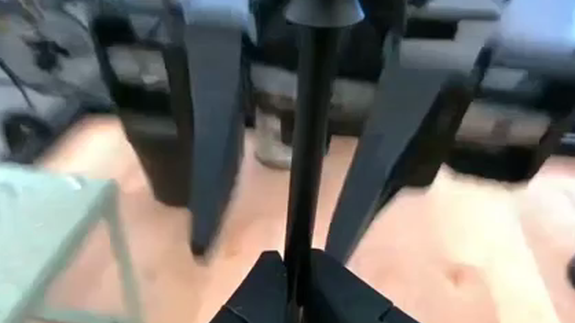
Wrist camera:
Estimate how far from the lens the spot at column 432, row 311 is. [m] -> approx. 0.361 metres
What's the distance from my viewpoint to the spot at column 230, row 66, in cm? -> approx. 15.2 centimetres
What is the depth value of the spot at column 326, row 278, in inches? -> approx. 3.4 inches
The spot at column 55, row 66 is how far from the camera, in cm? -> approx. 223.1 centimetres
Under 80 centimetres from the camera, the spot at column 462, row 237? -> yes
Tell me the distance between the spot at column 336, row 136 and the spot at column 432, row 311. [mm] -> approx. 270 millimetres
